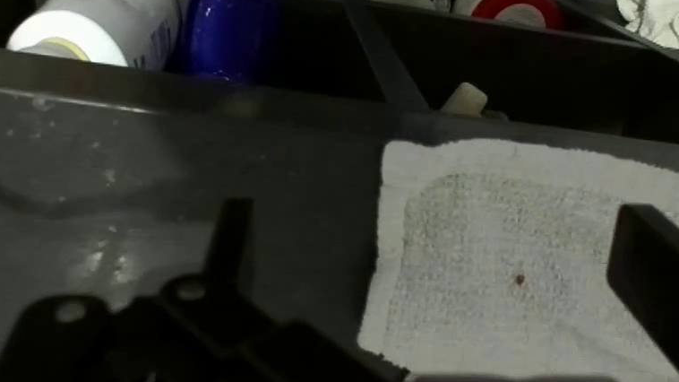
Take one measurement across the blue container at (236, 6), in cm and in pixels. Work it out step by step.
Real size ~ 7.0 cm
Opposite edges: (186, 14), (275, 39)
Size in pixels = sqrt((275 - 186)**2 + (39 - 14)**2) = 92 px
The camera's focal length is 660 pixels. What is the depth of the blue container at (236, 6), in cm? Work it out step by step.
Distance from the camera = focal length * real size / size in pixels = 660 * 7.0 / 92 = 50.2 cm
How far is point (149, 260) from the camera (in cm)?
24.6
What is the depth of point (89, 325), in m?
0.102
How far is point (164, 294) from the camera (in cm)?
11.2
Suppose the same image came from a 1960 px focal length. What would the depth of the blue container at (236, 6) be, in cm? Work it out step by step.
Distance from the camera = focal length * real size / size in pixels = 1960 * 7.0 / 92 = 149.1 cm
